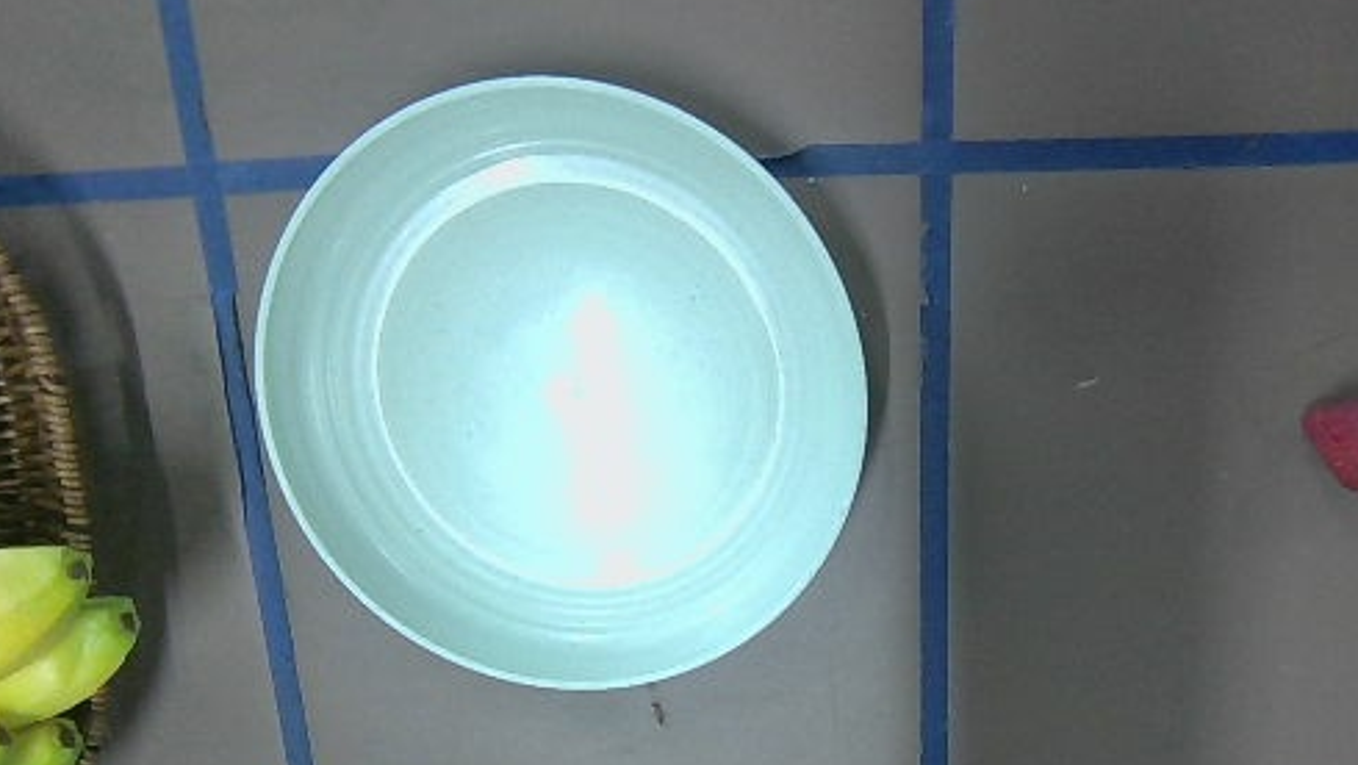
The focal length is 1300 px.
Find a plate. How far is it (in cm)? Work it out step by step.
Pixel: (561, 370)
Endpoints: (561, 78), (561, 686)
Size in the image = 686 - 78 = 608 px
Physical size: about 19.5 cm
Distance from the camera = focal length * physical size / size in the image = 1300 * 19.5 / 608 = 41.7 cm
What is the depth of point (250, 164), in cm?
41.8
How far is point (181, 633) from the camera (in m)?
0.471
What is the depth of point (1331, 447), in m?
0.420
